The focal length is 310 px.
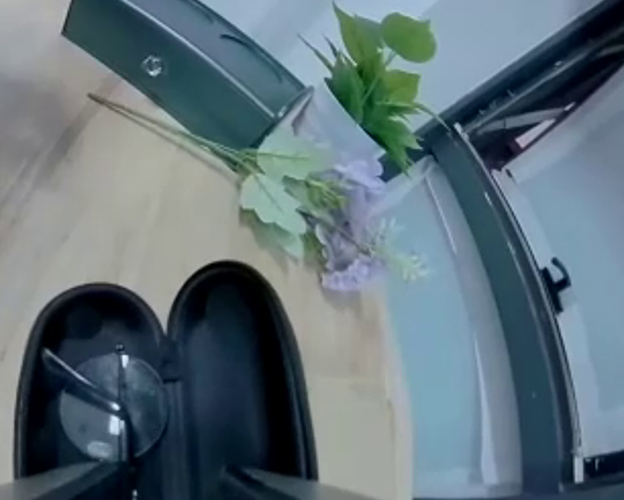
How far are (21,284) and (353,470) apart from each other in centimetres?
30.1

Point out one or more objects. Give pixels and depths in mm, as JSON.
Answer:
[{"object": "open case", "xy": [239, 380], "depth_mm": 126}]

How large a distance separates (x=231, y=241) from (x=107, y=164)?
119mm

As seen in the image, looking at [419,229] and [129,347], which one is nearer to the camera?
[129,347]

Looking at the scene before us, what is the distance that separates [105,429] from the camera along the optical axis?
0.100 m

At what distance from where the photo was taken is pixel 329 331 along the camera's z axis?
30.4cm

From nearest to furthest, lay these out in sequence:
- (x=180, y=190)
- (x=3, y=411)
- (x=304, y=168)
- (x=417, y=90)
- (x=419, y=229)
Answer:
(x=3, y=411) < (x=180, y=190) < (x=304, y=168) < (x=417, y=90) < (x=419, y=229)

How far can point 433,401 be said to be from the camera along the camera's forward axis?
0.677m

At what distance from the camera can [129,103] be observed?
253mm

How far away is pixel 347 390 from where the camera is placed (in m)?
0.285

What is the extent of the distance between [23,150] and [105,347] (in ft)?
0.520

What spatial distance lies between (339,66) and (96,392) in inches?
16.09

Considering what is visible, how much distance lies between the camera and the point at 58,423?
89mm

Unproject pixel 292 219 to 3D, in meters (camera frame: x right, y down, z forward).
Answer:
(-0.016, -0.026, 0.271)

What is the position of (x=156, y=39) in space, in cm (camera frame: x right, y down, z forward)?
(-12.3, -20.5, 24.6)

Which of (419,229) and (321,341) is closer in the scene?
(321,341)

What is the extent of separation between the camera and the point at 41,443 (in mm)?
79

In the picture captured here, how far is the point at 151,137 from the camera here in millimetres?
251
